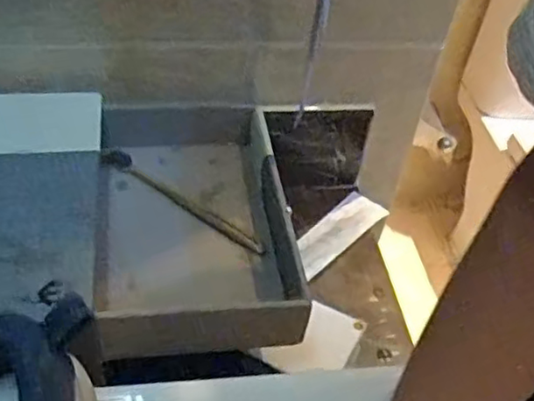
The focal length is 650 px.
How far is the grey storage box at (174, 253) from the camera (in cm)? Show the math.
Opposite edges: (201, 107), (201, 351)
Physical span ≈ 20.6 cm
Apparent span = 351 − 107 = 244 px
Depth = focal length × physical span ÷ apparent span = 650 × 20.6 ÷ 244 = 54.9 cm
